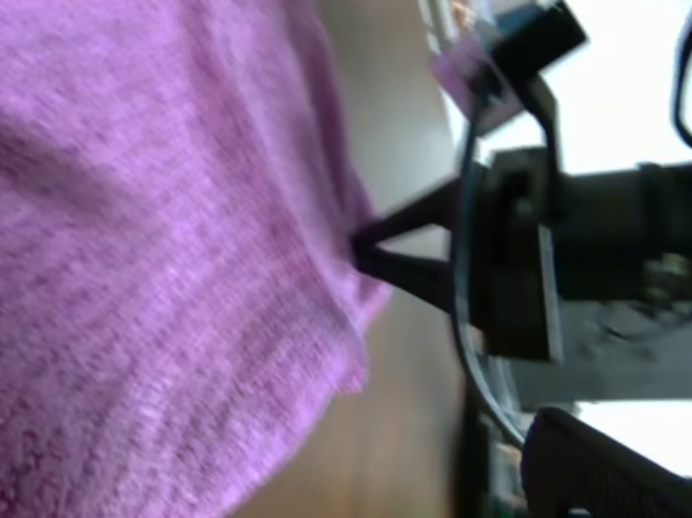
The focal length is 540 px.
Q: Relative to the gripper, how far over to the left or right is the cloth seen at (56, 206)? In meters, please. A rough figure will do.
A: 0.05 meters left, approximately.
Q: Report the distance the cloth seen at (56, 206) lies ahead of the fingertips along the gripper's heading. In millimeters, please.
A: The cloth seen at (56, 206): 37 millimeters.
